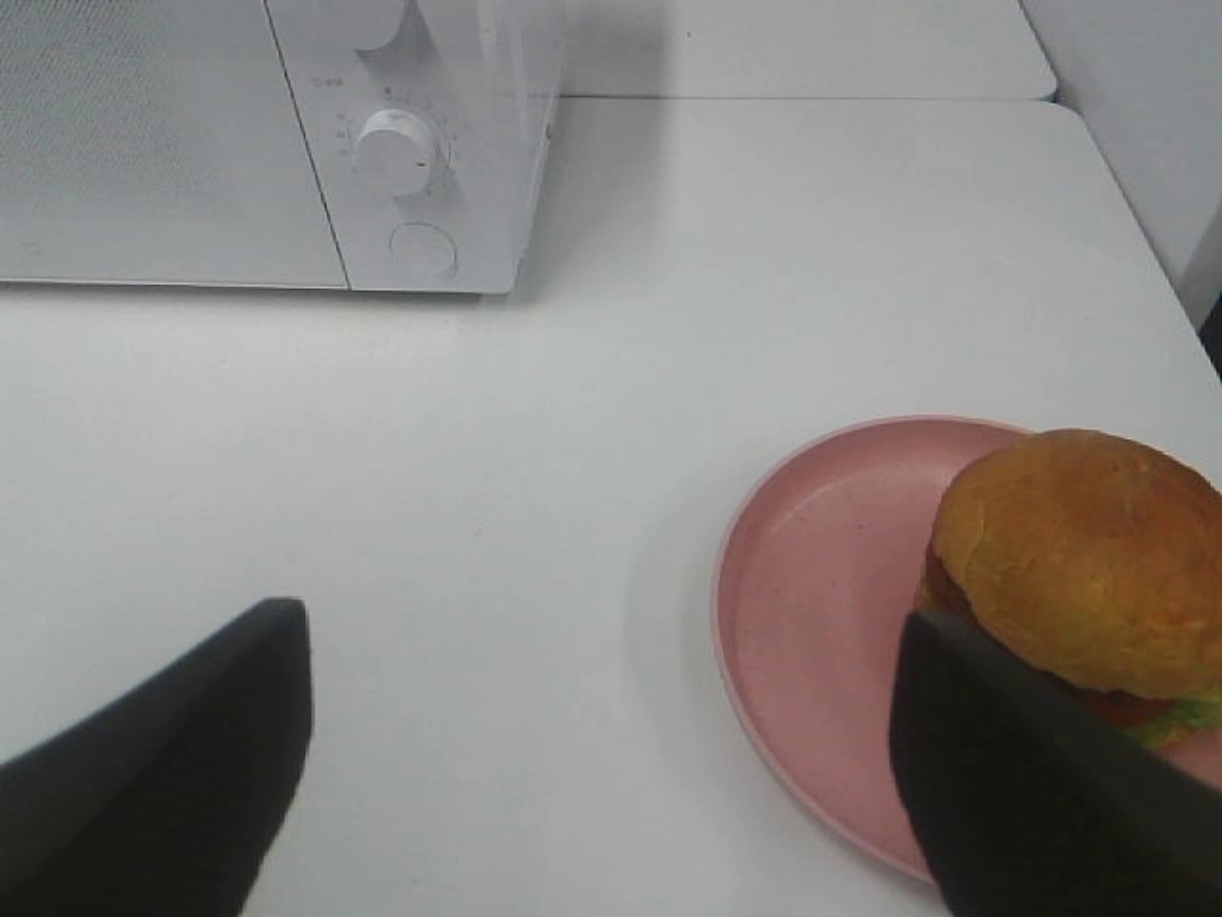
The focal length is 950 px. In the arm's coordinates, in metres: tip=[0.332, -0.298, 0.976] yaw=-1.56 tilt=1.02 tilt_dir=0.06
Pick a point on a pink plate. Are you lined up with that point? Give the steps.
Pink plate: pixel (821, 593)
Spot straight below the gripper: below the image
Error right in the image: about 0.074 m
Error up in the image: about 0.135 m
Image right, in the arm's axes = (cos(yaw), sin(yaw)) = (cos(-1.56), sin(-1.56)) = (0.011, -1.000)
Image up, in the arm's axes = (-sin(yaw), cos(yaw)) = (1.000, 0.011)
Move = error right * image right + error up * image up = 0.074 * (0.011, -1.000) + 0.135 * (1.000, 0.011) = (0.136, -0.073) m
Target = tip + move = (0.332, -0.298) + (0.136, -0.073) = (0.468, -0.371) m
Distance to move = sqrt(0.136^2 + (-0.073)^2) = 0.154 m
Lined up (within 0.02 m)? 0.154 >= 0.02, so no
